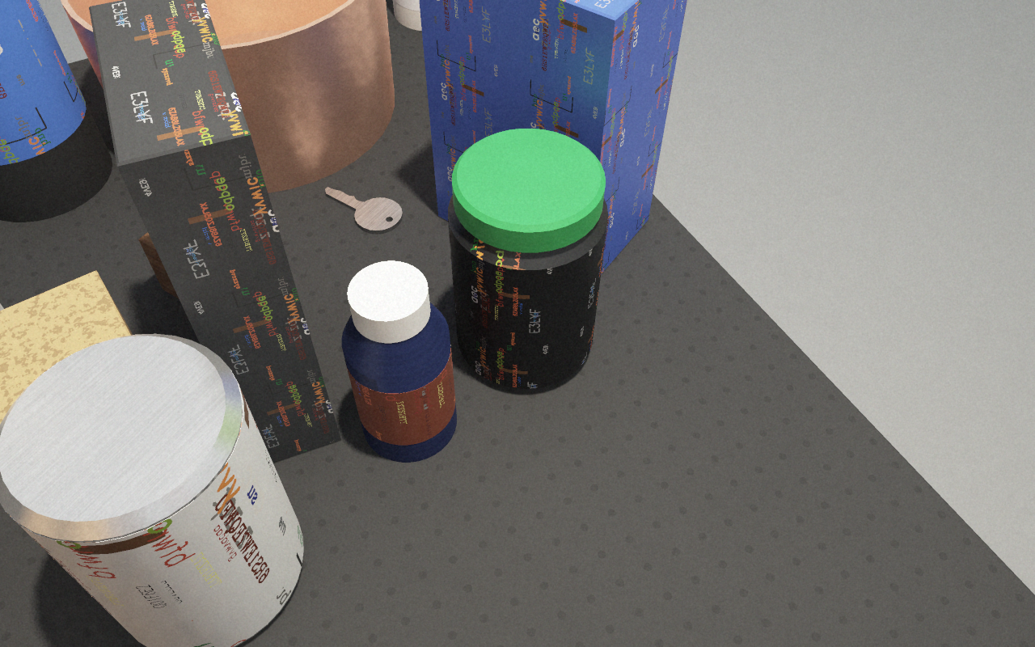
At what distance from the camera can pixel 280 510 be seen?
0.306 meters

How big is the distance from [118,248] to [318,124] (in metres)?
0.126

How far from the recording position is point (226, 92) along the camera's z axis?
0.845ft

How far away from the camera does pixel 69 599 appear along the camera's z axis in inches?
13.12

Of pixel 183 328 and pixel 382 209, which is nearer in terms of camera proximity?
pixel 183 328

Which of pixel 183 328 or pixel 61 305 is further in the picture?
pixel 183 328

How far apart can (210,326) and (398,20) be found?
1.202 feet

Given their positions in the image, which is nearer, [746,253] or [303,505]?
[303,505]

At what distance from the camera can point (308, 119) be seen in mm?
455

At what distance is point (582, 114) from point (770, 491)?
0.181 meters

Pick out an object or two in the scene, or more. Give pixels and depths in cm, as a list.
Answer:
- key (370, 212): 46.8 cm
- jar (526, 255): 32.7 cm

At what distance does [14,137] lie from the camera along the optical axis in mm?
426

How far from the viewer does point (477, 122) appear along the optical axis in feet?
1.309

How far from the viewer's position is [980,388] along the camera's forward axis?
1255 mm

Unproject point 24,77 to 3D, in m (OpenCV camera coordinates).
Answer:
(-0.242, -0.121, 0.414)

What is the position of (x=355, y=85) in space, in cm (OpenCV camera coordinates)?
(-9.0, -13.2, 46.6)

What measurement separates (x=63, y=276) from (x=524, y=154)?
0.865 ft

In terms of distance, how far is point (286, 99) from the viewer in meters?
0.439
